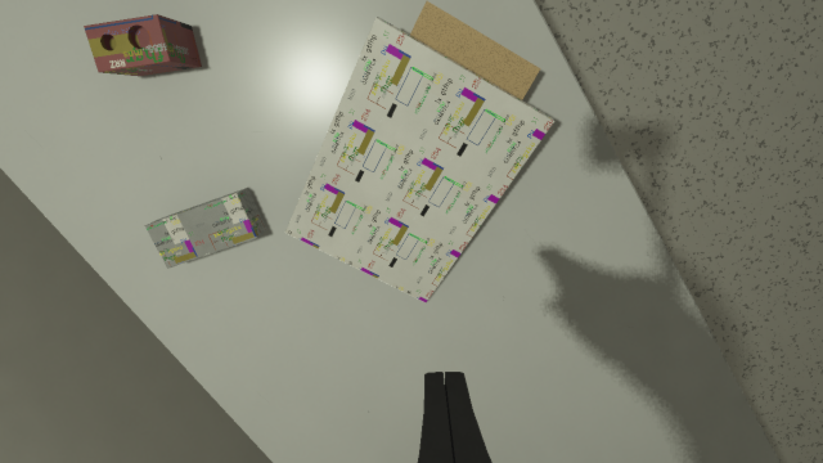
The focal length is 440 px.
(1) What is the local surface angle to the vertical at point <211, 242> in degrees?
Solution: 90
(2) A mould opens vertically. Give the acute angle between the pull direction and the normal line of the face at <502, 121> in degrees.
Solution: 14
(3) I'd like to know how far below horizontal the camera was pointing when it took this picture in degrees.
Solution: 73
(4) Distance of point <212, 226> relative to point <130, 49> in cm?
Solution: 16
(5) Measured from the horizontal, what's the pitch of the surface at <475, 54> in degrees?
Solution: 0
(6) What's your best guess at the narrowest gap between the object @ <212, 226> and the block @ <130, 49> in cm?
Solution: 12
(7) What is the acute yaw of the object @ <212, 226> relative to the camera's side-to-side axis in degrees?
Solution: 19
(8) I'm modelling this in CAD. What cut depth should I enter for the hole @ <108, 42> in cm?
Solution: 1
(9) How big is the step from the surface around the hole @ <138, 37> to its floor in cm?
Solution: 1
